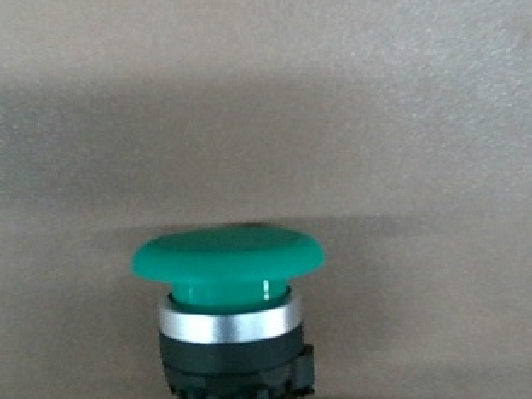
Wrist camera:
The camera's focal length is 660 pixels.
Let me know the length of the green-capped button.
0.04 meters
